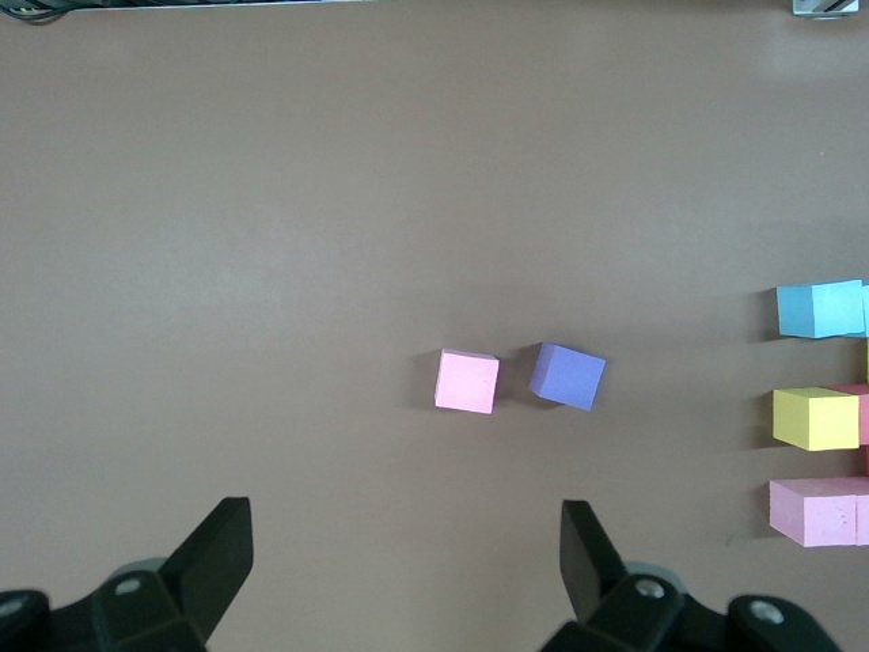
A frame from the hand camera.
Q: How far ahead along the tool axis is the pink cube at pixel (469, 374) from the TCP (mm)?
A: 417 mm
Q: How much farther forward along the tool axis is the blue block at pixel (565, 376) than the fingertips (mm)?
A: 422 mm
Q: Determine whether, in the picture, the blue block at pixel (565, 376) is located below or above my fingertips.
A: Above
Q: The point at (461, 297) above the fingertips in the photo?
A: Yes
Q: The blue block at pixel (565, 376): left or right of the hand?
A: Right
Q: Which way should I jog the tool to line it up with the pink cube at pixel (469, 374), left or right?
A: Right
